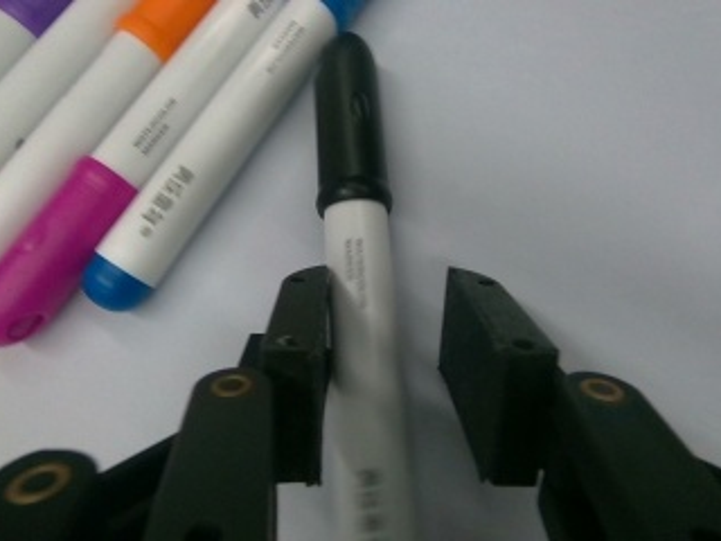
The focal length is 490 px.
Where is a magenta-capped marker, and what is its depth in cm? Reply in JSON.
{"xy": [23, 291], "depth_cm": 10.8}
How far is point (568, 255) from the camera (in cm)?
11.6
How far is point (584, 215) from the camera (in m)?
0.119
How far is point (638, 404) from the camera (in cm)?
6.3
